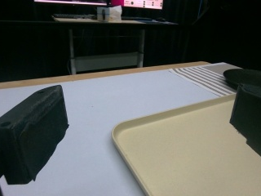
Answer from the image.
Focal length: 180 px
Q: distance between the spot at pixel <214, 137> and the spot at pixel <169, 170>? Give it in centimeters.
10.7

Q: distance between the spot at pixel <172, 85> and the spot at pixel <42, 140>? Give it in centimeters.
43.3

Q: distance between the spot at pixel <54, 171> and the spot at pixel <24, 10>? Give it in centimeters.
150.3

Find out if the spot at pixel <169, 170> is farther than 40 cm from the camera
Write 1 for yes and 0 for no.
0

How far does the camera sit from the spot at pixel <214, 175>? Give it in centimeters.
21.3

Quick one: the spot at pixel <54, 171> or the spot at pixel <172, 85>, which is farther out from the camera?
spot at pixel <172, 85>

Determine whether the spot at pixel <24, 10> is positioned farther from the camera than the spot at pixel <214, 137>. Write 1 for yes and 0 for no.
1

